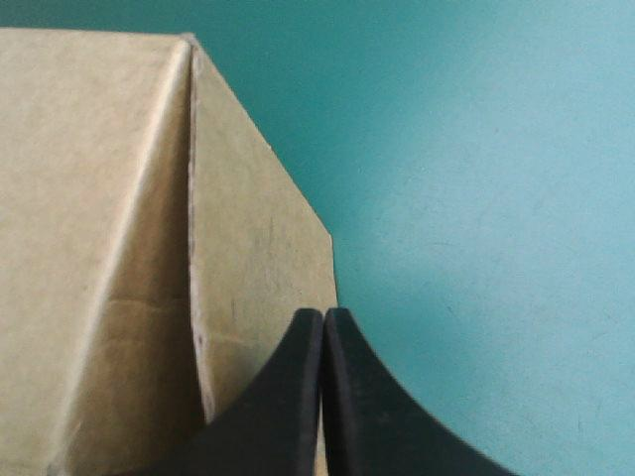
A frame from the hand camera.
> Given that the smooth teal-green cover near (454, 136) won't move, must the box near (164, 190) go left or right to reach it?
right
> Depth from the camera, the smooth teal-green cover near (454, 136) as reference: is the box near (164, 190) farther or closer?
closer
